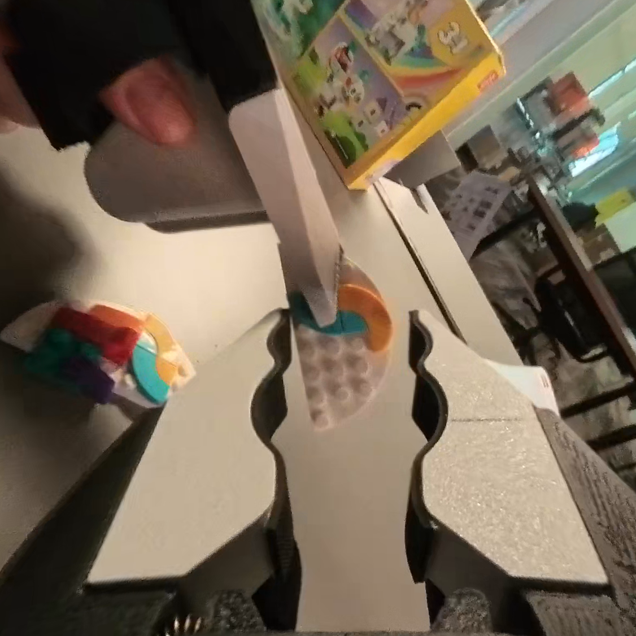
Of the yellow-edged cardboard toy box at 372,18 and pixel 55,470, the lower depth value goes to pixel 55,470.
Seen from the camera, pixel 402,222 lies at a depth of 18 inches.
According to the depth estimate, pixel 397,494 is 9 inches from the camera.
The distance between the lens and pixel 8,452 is 5 inches.
